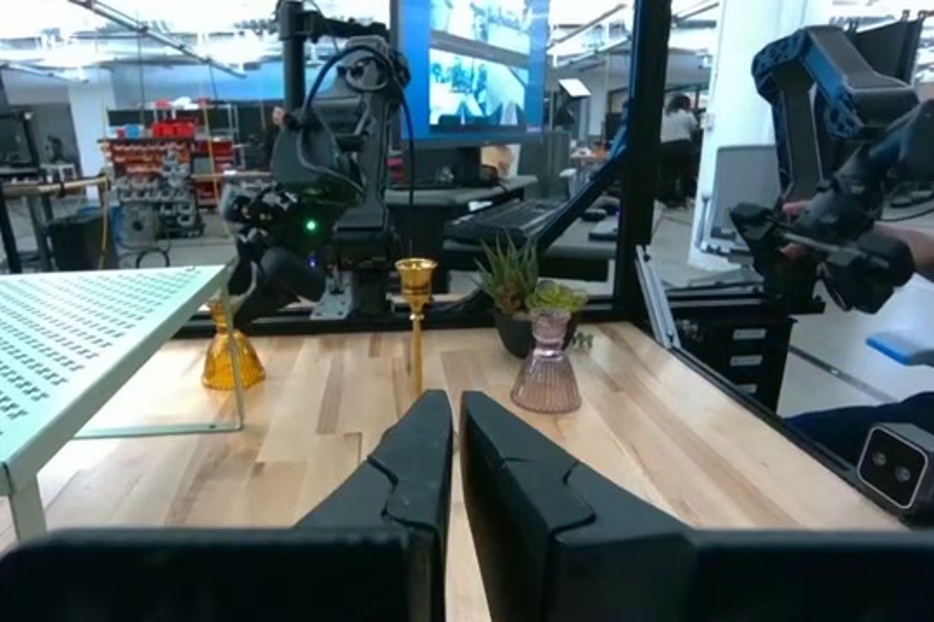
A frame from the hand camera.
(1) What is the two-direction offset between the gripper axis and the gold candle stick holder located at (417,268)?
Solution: 0.2 centimeters to the left / 5.1 centimeters down.
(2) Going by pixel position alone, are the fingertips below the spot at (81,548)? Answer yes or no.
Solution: No.
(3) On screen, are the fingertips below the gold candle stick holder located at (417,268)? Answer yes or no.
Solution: Yes.
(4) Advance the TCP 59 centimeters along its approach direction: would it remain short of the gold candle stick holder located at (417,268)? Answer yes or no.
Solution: No.
